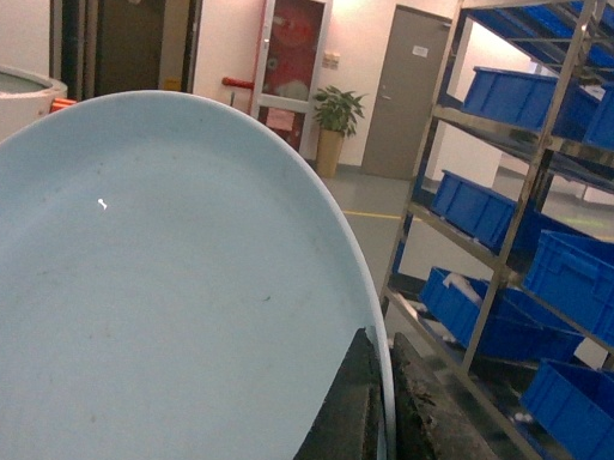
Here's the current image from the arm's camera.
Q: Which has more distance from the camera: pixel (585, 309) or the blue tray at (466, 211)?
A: blue tray at (466, 211)
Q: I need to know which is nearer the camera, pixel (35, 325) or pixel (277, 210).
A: pixel (277, 210)
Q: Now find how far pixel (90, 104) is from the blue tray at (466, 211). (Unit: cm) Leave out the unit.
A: 184.7
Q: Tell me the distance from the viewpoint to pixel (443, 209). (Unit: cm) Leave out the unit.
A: 200.1
